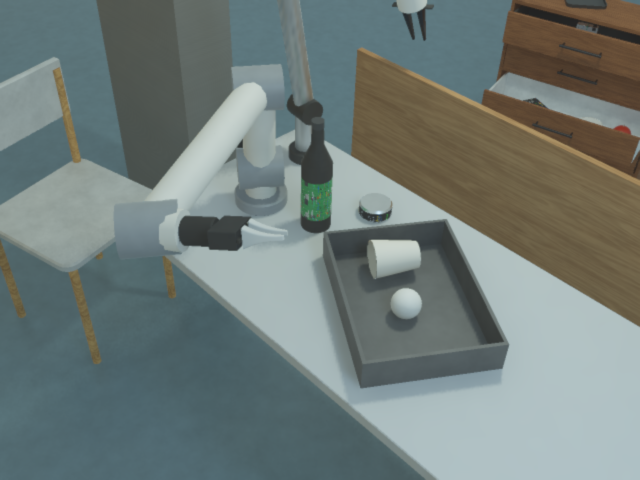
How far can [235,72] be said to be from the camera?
5.420 feet

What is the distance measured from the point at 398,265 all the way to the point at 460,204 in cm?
60.7

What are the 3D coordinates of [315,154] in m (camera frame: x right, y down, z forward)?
(-0.010, -0.196, 1.708)

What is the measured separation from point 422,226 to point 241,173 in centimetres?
45.6

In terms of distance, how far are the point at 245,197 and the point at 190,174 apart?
17.78 inches

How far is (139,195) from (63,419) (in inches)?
29.91

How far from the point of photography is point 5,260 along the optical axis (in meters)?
2.511

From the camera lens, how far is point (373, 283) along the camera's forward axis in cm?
170.7

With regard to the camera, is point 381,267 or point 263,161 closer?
point 381,267

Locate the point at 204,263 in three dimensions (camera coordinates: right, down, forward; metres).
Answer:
(-0.272, 0.055, 1.751)

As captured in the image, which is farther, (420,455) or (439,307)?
(439,307)

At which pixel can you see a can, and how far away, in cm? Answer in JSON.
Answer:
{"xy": [375, 207], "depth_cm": 186.8}

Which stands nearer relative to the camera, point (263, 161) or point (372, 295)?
point (372, 295)

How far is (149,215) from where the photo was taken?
1.340 meters

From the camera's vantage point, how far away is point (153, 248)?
1.350m

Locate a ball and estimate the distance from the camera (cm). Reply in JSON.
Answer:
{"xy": [406, 303], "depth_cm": 158.1}

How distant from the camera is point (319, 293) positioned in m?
1.683

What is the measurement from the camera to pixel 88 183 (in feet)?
8.329

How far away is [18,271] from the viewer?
286.7 centimetres
